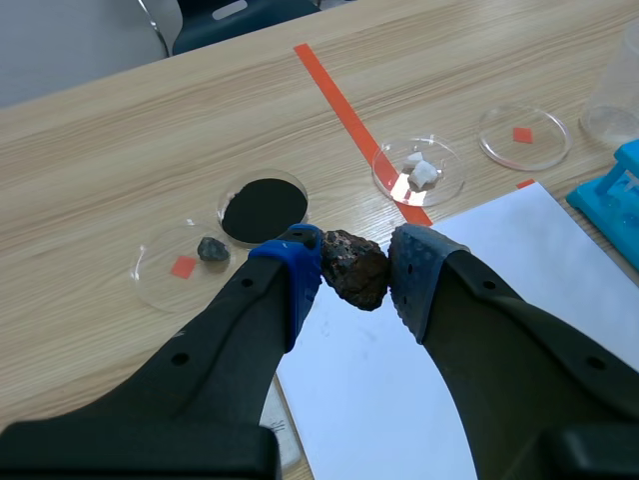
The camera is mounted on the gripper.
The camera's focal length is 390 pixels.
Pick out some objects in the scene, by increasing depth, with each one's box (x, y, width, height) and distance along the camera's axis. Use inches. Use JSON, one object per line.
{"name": "dark gray rock", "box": [321, 230, 69, 81], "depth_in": 5.7}
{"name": "white paper sheet", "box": [278, 184, 361, 296], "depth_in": 11.4}
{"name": "dark gray rock", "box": [197, 237, 33, 25], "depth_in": 13.7}
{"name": "clear petri dish", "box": [131, 219, 105, 94], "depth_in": 14.3}
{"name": "white stone", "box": [408, 160, 30, 29], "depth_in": 15.1}
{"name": "black disc", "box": [222, 178, 86, 66], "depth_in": 15.3}
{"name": "clear plastic cup", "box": [580, 22, 59, 124], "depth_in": 15.5}
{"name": "white stone", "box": [402, 152, 21, 18], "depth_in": 15.5}
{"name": "clear petri dish", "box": [371, 134, 94, 73], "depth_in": 15.9}
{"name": "clear petri dish", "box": [478, 104, 94, 67], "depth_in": 16.5}

